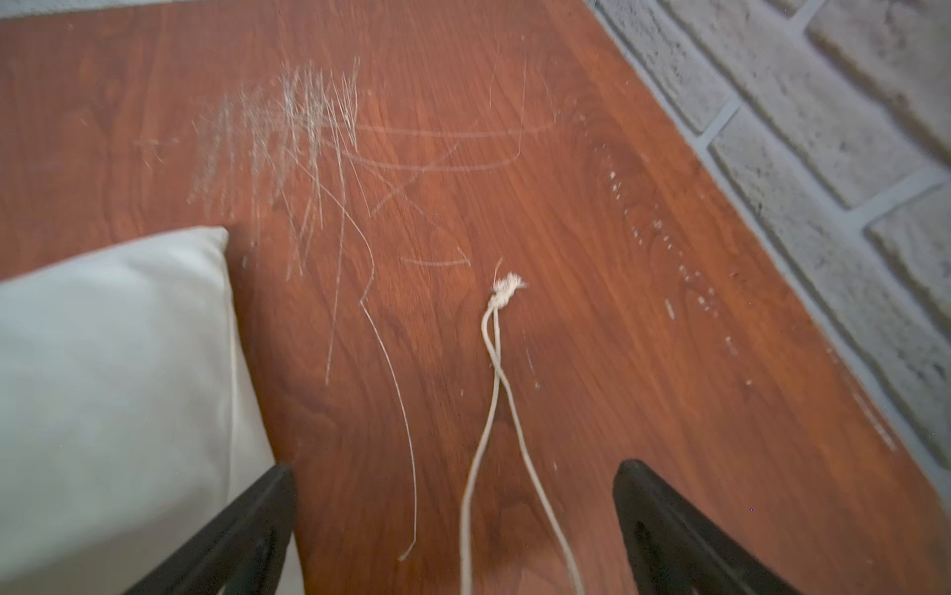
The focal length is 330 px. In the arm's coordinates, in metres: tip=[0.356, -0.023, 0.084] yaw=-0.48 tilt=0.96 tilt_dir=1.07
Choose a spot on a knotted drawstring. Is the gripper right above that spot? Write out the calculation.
Knotted drawstring: at (493, 361)
Going straight down, the gripper lands at: (457, 485)
Error right in the image ≈ 0.018 m
Error up in the image ≈ 0.054 m
Image right, in the arm's axes = (cos(yaw), sin(yaw)) = (cos(-0.48), sin(-0.48)) = (0.887, -0.462)
Image up, in the arm's axes = (-sin(yaw), cos(yaw)) = (0.462, 0.887)
Move = error right × image right + error up × image up = 0.018 × (0.887, -0.462) + 0.054 × (0.462, 0.887) = (0.041, 0.040) m
New position = tip + move = (0.356, -0.023) + (0.041, 0.040) = (0.397, 0.017) m
Distance to move = √(0.041² + 0.040²) = 0.057 m
Lined up (within 0.02 m)? 0.057 ≥ 0.02, so no
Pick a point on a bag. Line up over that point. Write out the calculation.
Bag: at (118, 372)
Going straight down, the gripper lands at: (457, 485)
Error right in the image ≈ -0.119 m
Error up in the image ≈ 0.032 m
Image right, in the arm's axes = (cos(yaw), sin(yaw)) = (cos(-0.48), sin(-0.48)) = (0.887, -0.462)
Image up, in the arm's axes = (-sin(yaw), cos(yaw)) = (0.462, 0.887)
Move = error right × image right + error up × image up = -0.119 × (0.887, -0.462) + 0.032 × (0.462, 0.887) = (-0.091, 0.083) m
New position = tip + move = (0.356, -0.023) + (-0.091, 0.083) = (0.265, 0.060) m
Distance to move = √((-0.091)² + 0.083²) = 0.123 m
Lined up before the move (within 0.02 m)? 0.123 ≥ 0.02, so no
